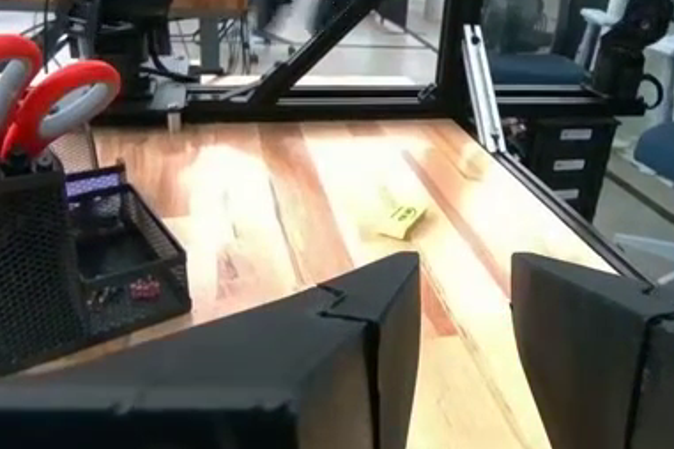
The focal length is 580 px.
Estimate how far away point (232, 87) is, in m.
0.632
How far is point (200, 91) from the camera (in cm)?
62.4
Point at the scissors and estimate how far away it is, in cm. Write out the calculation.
Pixel: (30, 115)
Opposite edges: (5, 34), (24, 151)
Span in the image = √((24 − 5)² + (151 − 34)²) = 119 px
Physical span ≈ 5.6 cm
Distance = focal length × physical span / span in the image = 580 × 5.6 / 119 = 27.3 cm
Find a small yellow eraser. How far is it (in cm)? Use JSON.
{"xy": [404, 216], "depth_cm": 45.6}
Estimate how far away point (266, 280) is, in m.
0.367
